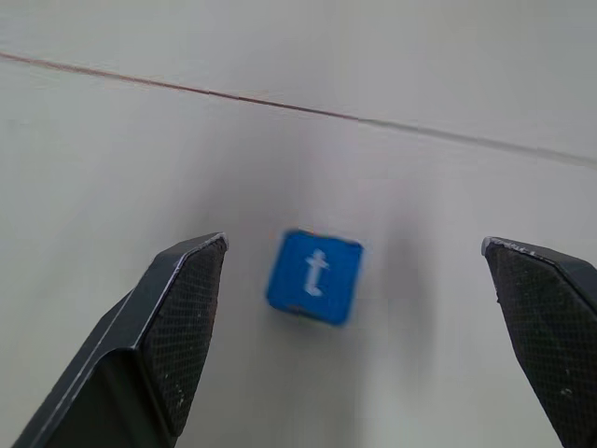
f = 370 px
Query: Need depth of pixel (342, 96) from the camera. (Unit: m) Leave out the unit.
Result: 0.193
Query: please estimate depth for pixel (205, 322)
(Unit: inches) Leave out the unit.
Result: 3.3
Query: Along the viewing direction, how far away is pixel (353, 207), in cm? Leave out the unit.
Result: 15.9
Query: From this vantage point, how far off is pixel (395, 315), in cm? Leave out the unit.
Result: 13.8
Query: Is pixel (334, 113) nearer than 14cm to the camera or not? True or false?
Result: false
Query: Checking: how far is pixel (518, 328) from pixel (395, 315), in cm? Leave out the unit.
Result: 5.7
